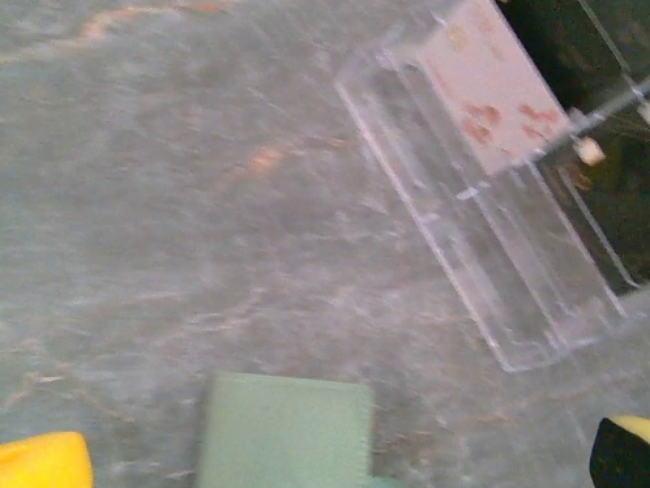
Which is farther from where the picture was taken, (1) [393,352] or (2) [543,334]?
(2) [543,334]

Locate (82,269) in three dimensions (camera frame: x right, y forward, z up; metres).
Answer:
(-0.113, 0.240, -0.012)

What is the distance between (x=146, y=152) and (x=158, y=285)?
0.070 m

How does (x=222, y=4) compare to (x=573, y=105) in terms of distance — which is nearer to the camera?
(x=573, y=105)

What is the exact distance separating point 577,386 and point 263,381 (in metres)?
0.191

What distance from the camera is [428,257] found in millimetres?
294

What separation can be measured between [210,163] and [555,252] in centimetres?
19.1

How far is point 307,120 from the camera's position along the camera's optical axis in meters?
0.296

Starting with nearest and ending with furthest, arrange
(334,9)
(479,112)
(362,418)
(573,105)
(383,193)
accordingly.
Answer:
(362,418)
(573,105)
(479,112)
(383,193)
(334,9)

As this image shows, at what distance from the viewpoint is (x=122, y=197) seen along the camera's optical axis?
10.02 inches

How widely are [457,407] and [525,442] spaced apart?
0.045m

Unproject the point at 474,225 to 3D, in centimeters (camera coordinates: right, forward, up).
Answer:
(8.9, 30.5, 1.1)

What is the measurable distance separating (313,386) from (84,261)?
4.81 inches

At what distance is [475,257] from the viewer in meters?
0.302

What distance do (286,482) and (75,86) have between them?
21.8 cm

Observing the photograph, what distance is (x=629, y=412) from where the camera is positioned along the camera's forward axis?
30.3cm

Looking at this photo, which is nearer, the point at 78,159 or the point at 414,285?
the point at 78,159

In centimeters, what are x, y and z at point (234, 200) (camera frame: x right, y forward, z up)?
(-4.7, 27.1, 2.3)

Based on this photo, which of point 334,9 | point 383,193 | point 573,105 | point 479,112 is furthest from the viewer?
point 334,9

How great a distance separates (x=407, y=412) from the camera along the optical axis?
0.265m

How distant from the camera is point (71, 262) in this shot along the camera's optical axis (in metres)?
0.240

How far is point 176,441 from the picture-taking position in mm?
231

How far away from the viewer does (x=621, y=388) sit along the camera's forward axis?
0.307 meters
